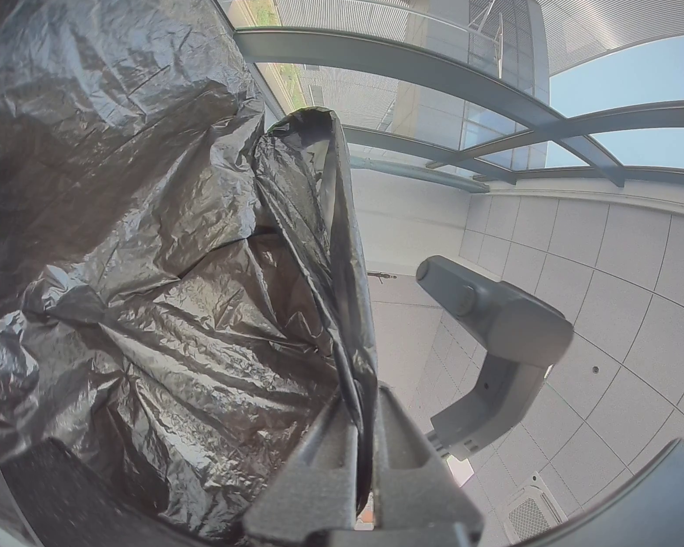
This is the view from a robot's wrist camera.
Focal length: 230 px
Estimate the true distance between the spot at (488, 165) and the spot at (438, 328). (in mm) Estimated: 3357 mm.
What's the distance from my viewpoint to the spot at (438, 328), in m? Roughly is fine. 4.54 m from the camera.
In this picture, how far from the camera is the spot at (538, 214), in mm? Estimated at 2124 mm.
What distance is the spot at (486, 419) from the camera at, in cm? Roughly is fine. I'd estimate 17 cm.
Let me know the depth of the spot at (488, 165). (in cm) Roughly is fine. Roughly 245 cm.
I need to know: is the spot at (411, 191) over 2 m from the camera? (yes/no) Yes
